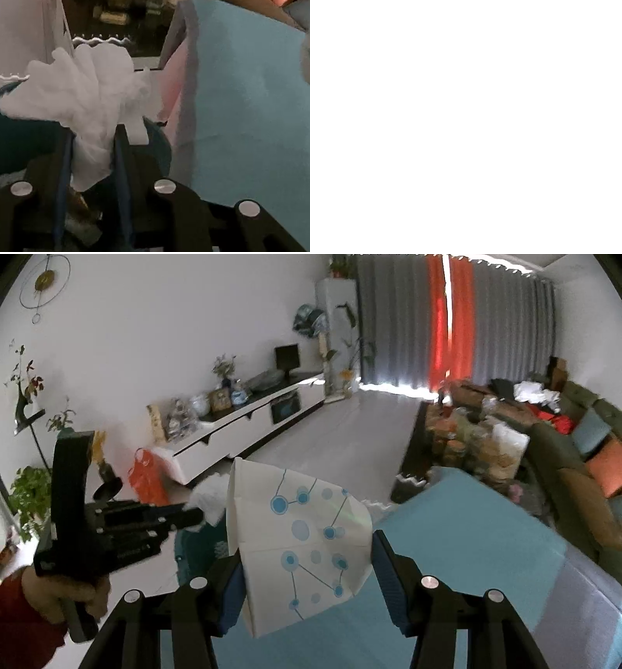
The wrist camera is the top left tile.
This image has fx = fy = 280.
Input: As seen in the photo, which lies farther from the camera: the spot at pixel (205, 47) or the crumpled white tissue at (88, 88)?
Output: The spot at pixel (205, 47).
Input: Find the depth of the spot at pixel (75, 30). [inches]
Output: 33.6 inches.
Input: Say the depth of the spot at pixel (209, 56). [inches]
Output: 13.0 inches.
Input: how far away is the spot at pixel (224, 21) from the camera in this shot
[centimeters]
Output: 38.3 centimeters.
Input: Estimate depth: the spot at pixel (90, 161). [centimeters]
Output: 11.3 centimeters.
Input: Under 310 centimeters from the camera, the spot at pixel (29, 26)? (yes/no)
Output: Yes.
